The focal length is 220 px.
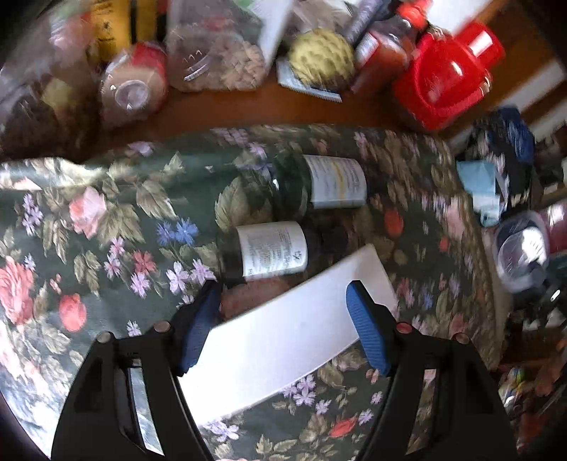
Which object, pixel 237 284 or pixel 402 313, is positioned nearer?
pixel 237 284

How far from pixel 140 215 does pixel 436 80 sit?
315 mm

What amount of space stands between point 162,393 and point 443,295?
0.23m

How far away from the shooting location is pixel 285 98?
173 mm

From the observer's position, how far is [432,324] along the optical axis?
0.493 ft

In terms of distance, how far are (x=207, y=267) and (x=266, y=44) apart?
0.596 feet

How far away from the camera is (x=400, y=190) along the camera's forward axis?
179 mm

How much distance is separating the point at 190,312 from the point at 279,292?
54mm

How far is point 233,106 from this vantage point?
0.501 ft

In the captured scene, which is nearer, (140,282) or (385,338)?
(385,338)

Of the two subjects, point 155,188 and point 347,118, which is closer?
point 155,188

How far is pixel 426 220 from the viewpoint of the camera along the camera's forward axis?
0.595 ft

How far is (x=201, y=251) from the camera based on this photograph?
4.49 inches

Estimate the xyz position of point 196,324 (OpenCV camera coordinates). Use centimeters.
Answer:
(-3.6, 3.9, 7.8)

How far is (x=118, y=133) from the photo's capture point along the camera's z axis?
0.370ft

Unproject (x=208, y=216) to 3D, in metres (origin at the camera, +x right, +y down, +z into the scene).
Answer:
(-0.043, -0.007, 0.121)

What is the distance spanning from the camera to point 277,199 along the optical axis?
137mm
